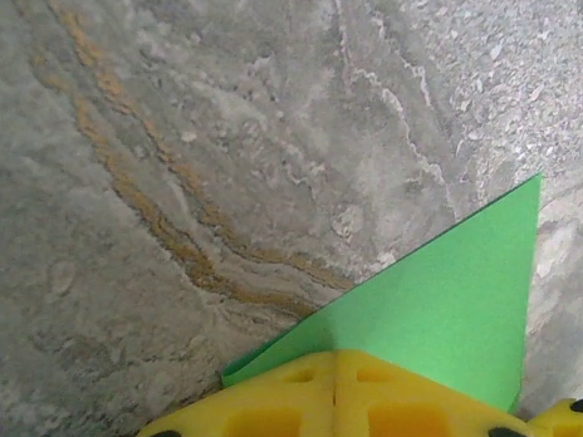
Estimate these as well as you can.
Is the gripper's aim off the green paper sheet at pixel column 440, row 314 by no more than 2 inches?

yes

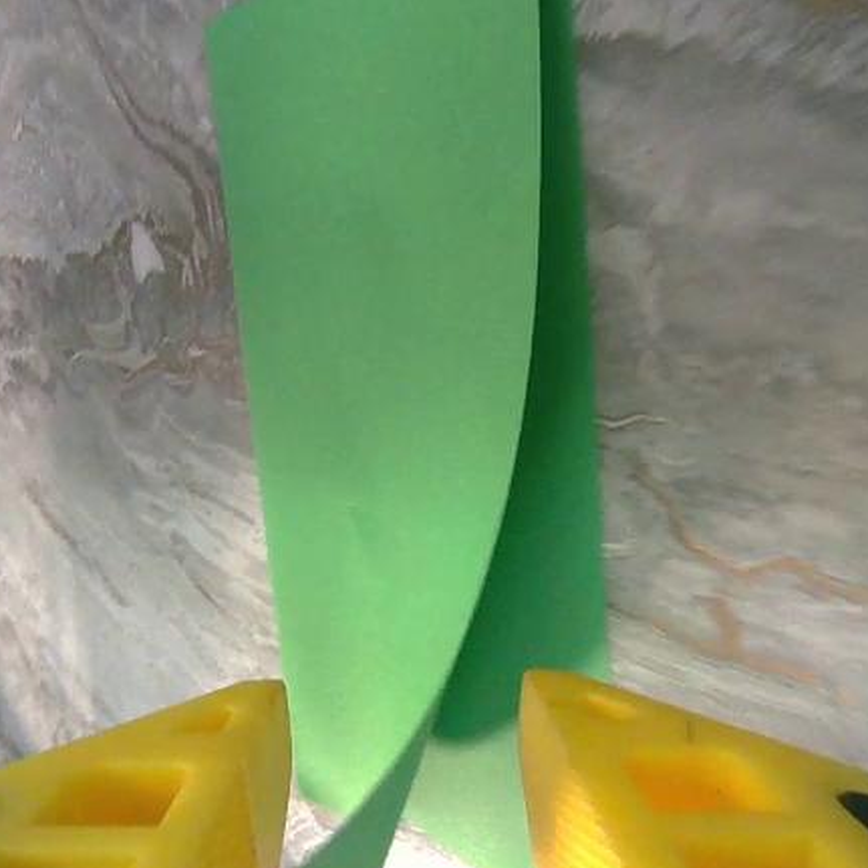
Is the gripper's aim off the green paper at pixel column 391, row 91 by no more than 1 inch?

no

